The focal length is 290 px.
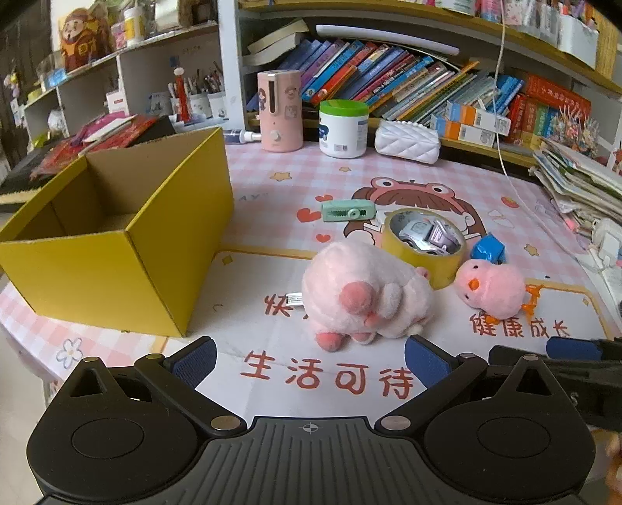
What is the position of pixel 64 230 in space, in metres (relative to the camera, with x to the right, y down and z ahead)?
(-0.343, -0.052, 0.291)

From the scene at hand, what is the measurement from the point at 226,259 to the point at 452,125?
1.742 ft

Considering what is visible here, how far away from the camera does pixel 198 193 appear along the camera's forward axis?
26.0 cm

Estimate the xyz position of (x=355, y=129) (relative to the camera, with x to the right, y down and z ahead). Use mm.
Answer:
(77, -247, 468)

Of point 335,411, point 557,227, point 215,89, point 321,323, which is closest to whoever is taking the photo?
point 335,411

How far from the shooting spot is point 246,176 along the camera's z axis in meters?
0.46

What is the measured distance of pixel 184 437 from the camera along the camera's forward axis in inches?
2.03

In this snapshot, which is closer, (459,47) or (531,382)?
(531,382)

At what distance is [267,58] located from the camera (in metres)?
0.51

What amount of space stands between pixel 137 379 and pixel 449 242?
272 mm

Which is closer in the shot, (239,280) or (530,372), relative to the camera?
(530,372)

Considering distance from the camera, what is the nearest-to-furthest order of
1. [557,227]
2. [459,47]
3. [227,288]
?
[227,288]
[557,227]
[459,47]

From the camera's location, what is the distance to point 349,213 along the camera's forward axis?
1.144 feet

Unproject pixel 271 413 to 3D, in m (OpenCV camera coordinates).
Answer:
(-0.029, 0.105, 0.190)

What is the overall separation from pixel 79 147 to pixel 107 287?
67.2cm

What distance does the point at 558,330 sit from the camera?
0.23 meters

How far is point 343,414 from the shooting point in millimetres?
190

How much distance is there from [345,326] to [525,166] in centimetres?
61.5

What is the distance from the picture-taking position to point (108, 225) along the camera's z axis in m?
0.36

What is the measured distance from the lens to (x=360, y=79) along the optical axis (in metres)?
0.54

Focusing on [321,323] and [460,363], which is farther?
[321,323]

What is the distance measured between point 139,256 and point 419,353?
0.578ft

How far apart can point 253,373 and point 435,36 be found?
729 millimetres
